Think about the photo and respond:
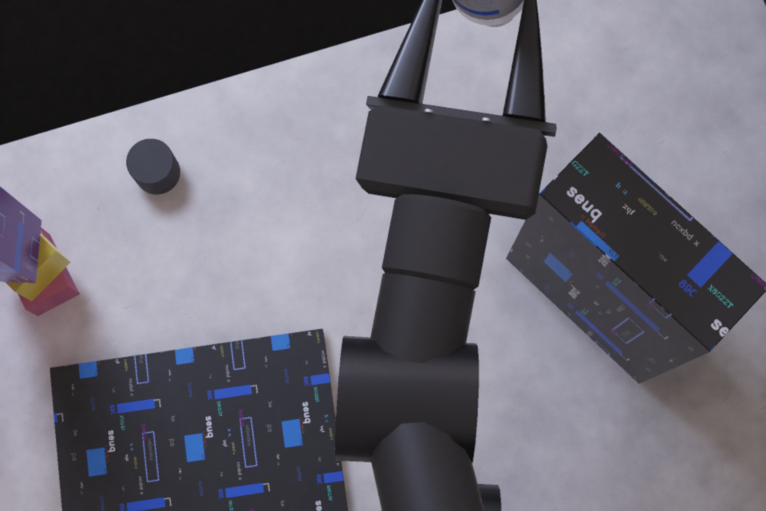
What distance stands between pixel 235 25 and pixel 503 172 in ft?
3.062

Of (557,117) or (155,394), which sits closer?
(155,394)

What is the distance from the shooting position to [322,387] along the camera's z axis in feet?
3.059

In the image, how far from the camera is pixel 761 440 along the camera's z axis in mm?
937

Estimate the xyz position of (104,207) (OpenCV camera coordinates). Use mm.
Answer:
(-235, -41, 977)

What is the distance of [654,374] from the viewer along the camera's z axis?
88.6 centimetres

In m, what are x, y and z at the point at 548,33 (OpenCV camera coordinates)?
(0.145, -0.194, 1.010)

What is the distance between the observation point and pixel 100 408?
92.9 cm

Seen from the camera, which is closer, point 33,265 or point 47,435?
point 33,265

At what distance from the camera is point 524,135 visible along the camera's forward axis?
2.155 feet

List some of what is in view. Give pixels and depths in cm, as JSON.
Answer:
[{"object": "cylinder", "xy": [153, 166], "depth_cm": 94.9}]

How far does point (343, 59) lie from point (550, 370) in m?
0.321

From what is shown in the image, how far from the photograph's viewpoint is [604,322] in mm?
881

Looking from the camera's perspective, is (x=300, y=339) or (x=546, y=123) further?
(x=300, y=339)

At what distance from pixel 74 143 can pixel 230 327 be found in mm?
211

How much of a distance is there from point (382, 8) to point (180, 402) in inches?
32.95

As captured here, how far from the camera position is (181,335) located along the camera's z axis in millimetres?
955

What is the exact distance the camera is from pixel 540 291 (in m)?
0.961
